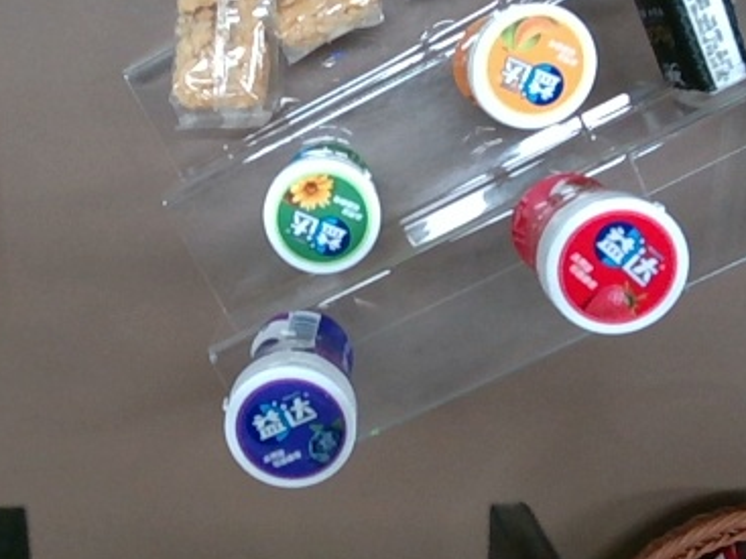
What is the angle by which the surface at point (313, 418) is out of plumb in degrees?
88
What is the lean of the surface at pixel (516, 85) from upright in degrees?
86
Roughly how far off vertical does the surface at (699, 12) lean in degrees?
84
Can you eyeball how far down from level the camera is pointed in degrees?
75
